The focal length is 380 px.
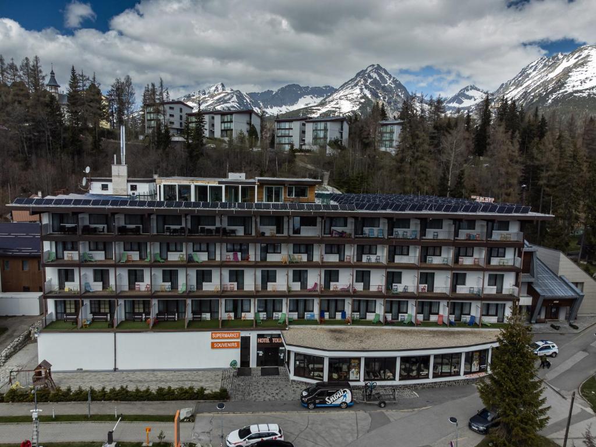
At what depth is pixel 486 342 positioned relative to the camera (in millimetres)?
30203

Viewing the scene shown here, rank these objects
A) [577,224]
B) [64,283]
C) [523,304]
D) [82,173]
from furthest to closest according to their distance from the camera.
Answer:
[82,173]
[577,224]
[523,304]
[64,283]

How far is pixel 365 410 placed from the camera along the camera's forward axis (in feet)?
84.7

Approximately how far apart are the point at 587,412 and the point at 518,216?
1484 centimetres

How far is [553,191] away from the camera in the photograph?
6100cm

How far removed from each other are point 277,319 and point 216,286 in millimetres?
6017

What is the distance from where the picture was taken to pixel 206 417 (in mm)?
24453

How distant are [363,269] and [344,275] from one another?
5.86 ft

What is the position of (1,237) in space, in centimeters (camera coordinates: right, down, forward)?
(-3323, 160, 4281)

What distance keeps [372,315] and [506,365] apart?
13.1m

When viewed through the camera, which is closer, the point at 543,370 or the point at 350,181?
the point at 543,370

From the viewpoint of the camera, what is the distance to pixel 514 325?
22281 mm

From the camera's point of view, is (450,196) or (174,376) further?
(450,196)

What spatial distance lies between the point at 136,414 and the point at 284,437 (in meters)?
9.67

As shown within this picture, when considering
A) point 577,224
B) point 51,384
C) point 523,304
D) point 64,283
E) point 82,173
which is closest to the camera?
point 51,384

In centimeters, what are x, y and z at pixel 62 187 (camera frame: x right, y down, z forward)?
(-4460, -678, 7238)

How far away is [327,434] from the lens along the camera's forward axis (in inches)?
915

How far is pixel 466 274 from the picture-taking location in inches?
1347

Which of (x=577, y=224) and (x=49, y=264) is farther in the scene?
(x=577, y=224)

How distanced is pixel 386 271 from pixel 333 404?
1225 centimetres

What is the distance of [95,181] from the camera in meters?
44.8

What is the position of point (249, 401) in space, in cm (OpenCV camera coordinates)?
(-332, 1235, 2645)

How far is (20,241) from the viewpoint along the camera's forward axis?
4238 cm
